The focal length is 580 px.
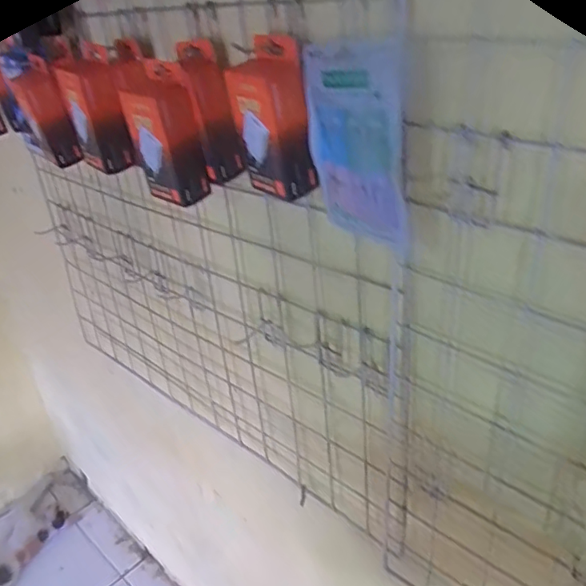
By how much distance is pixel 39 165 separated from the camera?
0.911 metres

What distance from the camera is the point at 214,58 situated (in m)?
0.525

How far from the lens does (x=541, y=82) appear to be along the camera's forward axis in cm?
34.4

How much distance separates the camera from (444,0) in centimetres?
35.9

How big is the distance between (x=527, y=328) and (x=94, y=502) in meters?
1.635

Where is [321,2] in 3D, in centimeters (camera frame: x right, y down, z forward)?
(2.1, -21.7, 43.1)

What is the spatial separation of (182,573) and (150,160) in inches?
51.43

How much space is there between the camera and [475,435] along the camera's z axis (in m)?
0.503

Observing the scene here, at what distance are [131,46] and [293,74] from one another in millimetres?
269

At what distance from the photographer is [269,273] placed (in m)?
0.631

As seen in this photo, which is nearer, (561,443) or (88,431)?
(561,443)

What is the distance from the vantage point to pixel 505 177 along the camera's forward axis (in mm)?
375

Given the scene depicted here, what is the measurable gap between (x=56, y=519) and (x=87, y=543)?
125 mm

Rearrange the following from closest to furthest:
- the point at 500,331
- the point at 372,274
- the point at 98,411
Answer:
the point at 500,331
the point at 372,274
the point at 98,411

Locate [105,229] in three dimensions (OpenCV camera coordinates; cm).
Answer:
(-27.1, -9.2, 82.9)

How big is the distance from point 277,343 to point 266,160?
0.241 m

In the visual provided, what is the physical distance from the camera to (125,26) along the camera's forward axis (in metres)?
0.617

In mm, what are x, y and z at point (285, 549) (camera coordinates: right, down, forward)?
(-16, 554, 1243)

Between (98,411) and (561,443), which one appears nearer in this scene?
(561,443)

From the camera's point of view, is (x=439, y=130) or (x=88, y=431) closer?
(x=439, y=130)

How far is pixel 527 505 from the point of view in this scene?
495 mm

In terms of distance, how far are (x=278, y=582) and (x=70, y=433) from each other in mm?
731

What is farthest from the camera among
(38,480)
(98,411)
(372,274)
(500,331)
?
(38,480)
